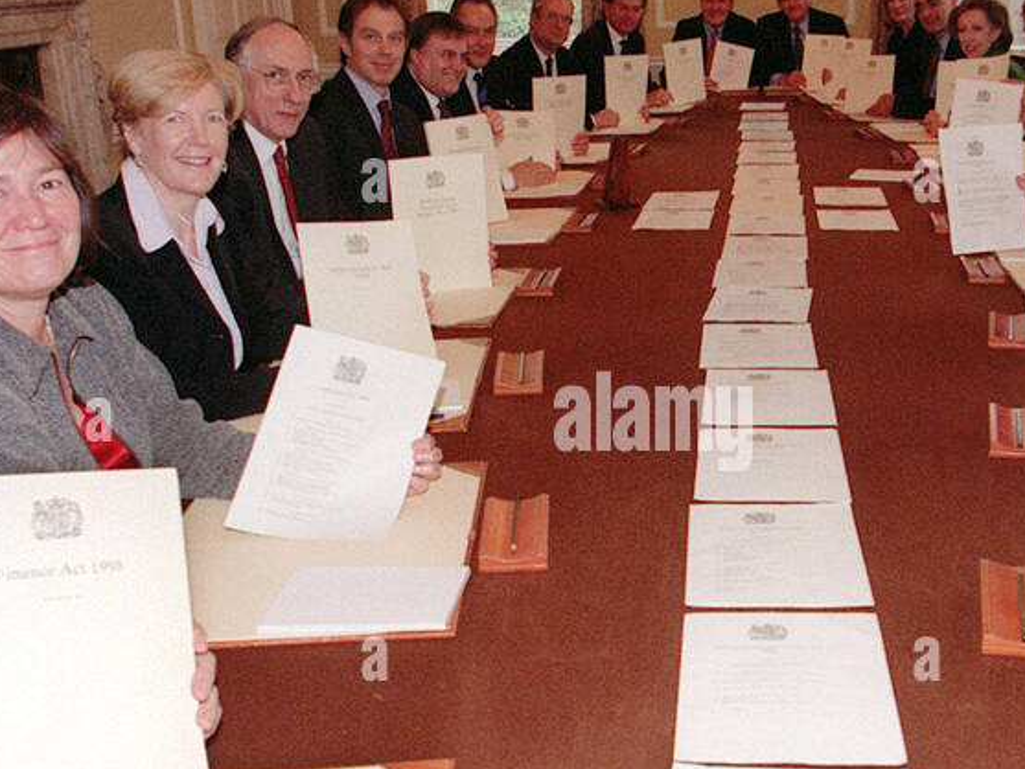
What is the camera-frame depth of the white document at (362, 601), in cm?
150.3
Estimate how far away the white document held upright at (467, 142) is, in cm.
329.7
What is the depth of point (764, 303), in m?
2.768
